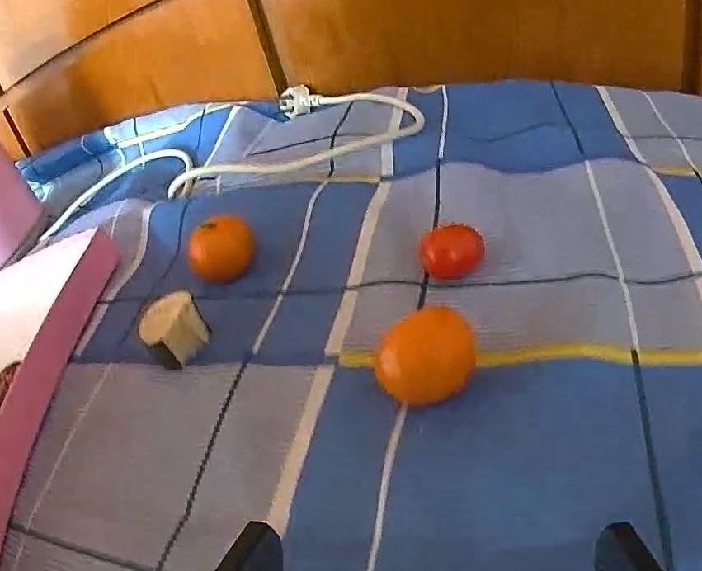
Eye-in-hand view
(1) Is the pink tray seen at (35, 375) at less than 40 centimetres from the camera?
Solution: yep
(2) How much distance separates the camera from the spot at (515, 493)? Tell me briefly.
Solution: Around 14.8 centimetres.
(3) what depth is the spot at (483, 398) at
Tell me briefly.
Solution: About 18.1 centimetres from the camera.
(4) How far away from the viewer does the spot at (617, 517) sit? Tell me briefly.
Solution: Looks like 13.0 centimetres.
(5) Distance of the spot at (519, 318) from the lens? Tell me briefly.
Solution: Somewhere near 20.8 centimetres.
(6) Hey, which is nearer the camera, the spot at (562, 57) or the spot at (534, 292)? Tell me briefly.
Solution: The spot at (534, 292), it seems.
